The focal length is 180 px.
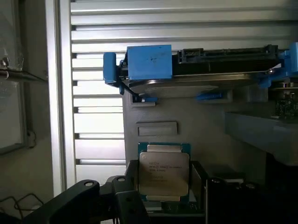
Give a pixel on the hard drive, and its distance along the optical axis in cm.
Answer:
(200, 77), 11.2 cm

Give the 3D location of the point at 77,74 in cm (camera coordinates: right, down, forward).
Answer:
(-10.5, -5.9, 27.1)

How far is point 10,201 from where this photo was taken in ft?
3.862

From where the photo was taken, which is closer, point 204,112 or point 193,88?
point 193,88

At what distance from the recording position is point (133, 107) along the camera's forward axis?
0.862 ft

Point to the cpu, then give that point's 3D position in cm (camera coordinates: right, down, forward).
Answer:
[164,172], at (1.2, 4.4, 13.9)

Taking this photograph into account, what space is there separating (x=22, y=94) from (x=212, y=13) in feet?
3.725

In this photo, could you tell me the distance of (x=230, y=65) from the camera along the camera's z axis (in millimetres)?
110

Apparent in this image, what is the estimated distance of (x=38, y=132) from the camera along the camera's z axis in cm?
112.8

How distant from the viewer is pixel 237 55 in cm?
10.9

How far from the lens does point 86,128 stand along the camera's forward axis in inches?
10.84

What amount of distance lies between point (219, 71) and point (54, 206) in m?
0.111

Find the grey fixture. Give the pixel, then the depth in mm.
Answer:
(186, 119), 260 mm

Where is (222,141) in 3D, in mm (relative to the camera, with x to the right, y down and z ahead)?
(104, 39, 259)

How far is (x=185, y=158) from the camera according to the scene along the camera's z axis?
140mm

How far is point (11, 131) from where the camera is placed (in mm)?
1012

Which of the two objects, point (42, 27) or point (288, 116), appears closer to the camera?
point (288, 116)

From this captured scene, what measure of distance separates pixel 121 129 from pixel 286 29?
0.890 feet

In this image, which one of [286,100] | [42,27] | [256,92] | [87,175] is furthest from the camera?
[42,27]

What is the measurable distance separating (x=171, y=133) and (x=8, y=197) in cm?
141.9
